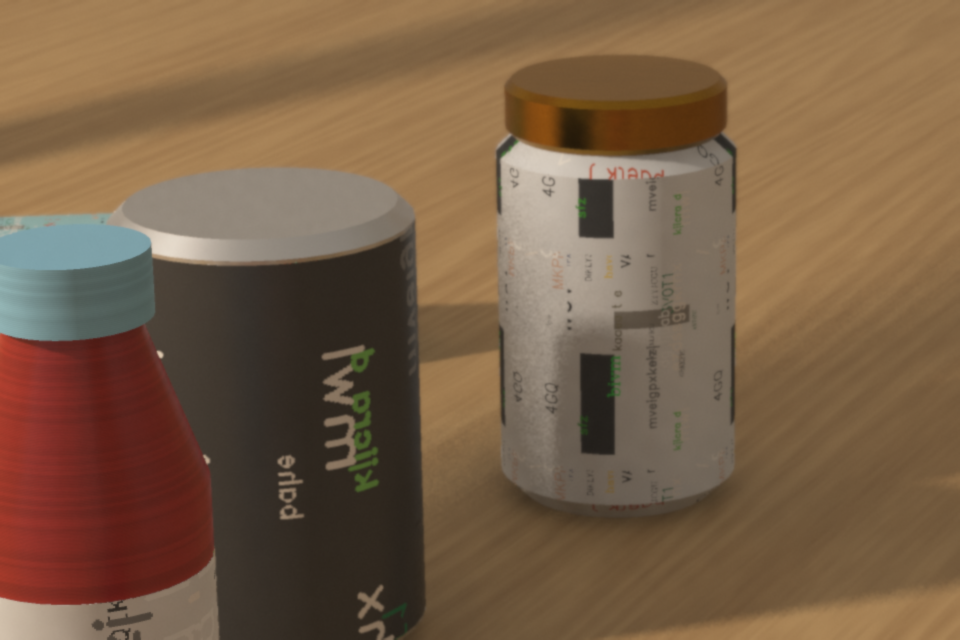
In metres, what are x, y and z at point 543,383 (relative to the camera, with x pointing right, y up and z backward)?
(0.017, -0.017, -0.787)

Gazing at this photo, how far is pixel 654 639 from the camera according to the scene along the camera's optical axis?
718mm

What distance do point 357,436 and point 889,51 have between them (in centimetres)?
72.1

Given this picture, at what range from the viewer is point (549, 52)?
4.485ft

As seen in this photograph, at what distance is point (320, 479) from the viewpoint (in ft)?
2.239

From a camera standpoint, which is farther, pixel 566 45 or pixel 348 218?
pixel 566 45

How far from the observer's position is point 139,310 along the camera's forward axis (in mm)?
521

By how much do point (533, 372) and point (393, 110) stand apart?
487 mm

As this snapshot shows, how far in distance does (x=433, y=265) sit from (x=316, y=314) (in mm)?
364

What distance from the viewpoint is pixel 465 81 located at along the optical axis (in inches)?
51.66

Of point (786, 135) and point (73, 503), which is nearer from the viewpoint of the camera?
point (73, 503)

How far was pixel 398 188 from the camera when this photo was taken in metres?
1.136

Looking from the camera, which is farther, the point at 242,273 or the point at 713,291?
the point at 713,291

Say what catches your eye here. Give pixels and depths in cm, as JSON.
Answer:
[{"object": "jar", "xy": [617, 284], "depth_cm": 77.0}]

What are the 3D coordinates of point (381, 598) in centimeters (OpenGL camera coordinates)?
(-2.4, -6.7, -70.1)

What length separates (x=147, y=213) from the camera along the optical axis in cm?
69.0

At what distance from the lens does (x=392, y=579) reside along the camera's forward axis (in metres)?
0.703

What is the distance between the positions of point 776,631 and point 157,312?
0.571 feet
